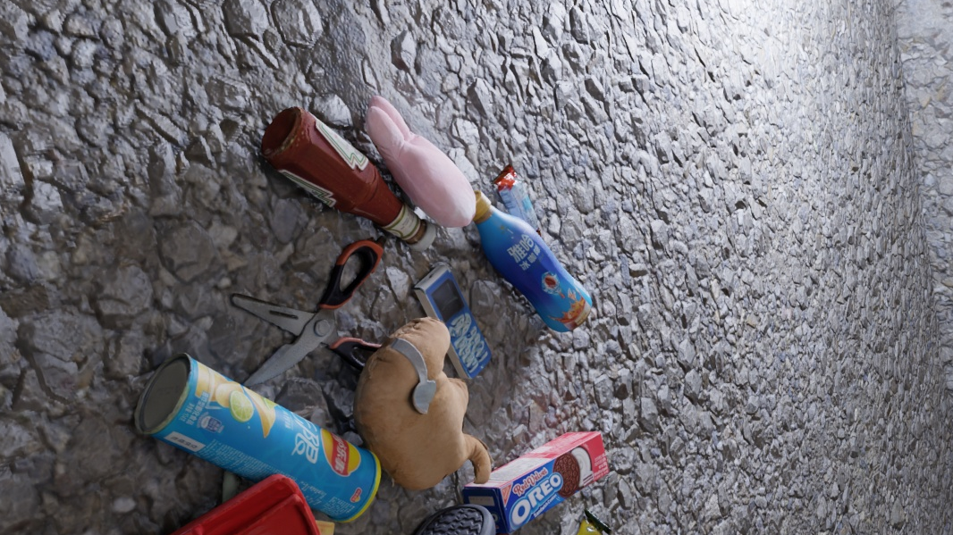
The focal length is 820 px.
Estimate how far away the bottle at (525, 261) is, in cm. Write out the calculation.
Opposite edges: (474, 191), (583, 323)
Real size ~ 20.0 cm
Size in pixels = sqrt((583 - 474)**2 + (323 - 191)**2) = 171 px
Depth = focal length * real size / size in pixels = 820 * 20.0 / 171 = 95.9 cm
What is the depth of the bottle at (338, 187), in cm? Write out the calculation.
Opposite edges: (269, 123), (432, 242)
Real size ~ 19.5 cm
Size in pixels = sqrt((432 - 269)**2 + (242 - 123)**2) = 202 px
Depth = focal length * real size / size in pixels = 820 * 19.5 / 202 = 79.2 cm
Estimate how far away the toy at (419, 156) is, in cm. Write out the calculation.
Opposite edges: (368, 108), (471, 223)
Real size ~ 15.7 cm
Size in pixels = sqrt((471 - 368)**2 + (223 - 108)**2) = 154 px
Depth = focal length * real size / size in pixels = 820 * 15.7 / 154 = 83.6 cm
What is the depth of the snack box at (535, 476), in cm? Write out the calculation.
Opposite edges: (466, 503), (599, 432)
Real size ~ 17.8 cm
Size in pixels = sqrt((599 - 466)**2 + (503 - 432)**2) = 151 px
Depth = focal length * real size / size in pixels = 820 * 17.8 / 151 = 96.7 cm
